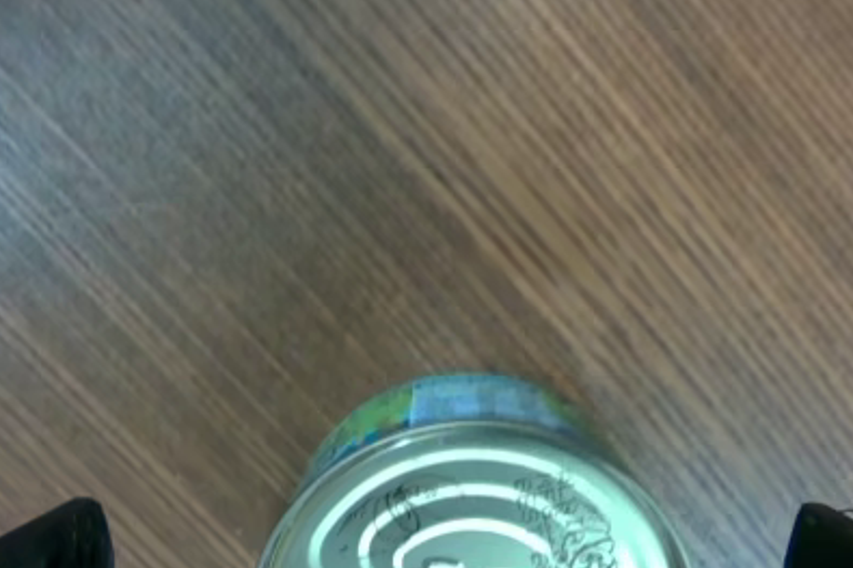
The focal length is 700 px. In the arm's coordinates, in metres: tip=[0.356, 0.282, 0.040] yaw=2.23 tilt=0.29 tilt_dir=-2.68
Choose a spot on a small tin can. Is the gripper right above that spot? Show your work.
Small tin can: pixel (471, 551)
Going straight down, the gripper lands at: (441, 479)
Gap right in the picture ≈ 0.005 m
Gap up in the picture ≈ -0.013 m
Picture right, in the arm's axes = (cos(yaw), sin(yaw)) = (cos(2.23), sin(2.23)) = (-0.612, 0.790)
Picture up, in the arm's axes = (-sin(yaw), cos(yaw)) = (-0.790, -0.612)
Move = gap right * picture right + gap up * picture up = 0.005 * (-0.612, 0.790) + (-0.013) * (-0.790, -0.612) = (0.007, 0.012) m
New position = tip + move = (0.356, 0.282) + (0.007, 0.012) = (0.363, 0.294) m
Length of the move = sqrt(0.007^2 + 0.012^2) = 0.014 m
Lined up (within 0.02 m)? 0.014 < 0.02, so yes
